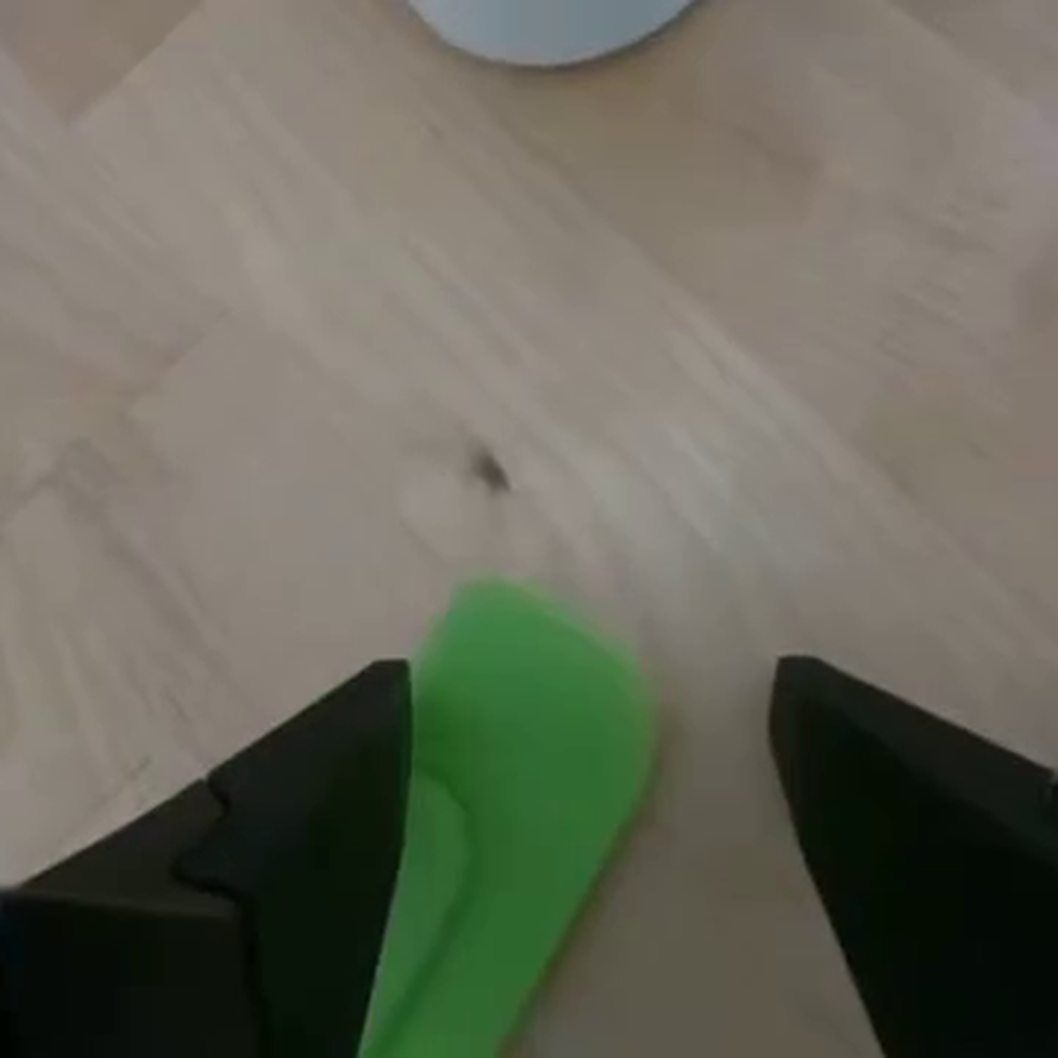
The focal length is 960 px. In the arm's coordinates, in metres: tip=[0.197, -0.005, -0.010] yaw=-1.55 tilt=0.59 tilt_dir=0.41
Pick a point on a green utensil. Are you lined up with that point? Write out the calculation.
Green utensil: at (509, 780)
Going straight down, the gripper lands at: (594, 697)
Gap right in the picture ~ -0.010 m
Gap up in the picture ~ -0.010 m
Picture right, in the arm's axes = (cos(yaw), sin(yaw)) = (cos(-1.55), sin(-1.55)) = (0.021, -1.000)
Picture up, in the arm's axes = (-sin(yaw), cos(yaw)) = (1.000, 0.021)
Move = gap right * picture right + gap up * picture up = -0.010 * (0.021, -1.000) + (-0.010) * (1.000, 0.021) = (-0.010, 0.010) m
New position = tip + move = (0.197, -0.005) + (-0.010, 0.010) = (0.187, 0.005) m
Length of the move = sqrt((-0.010)**2 + 0.010**2) = 0.014 m
Lined up (within 0.02 m)? 0.014 < 0.02, so yes
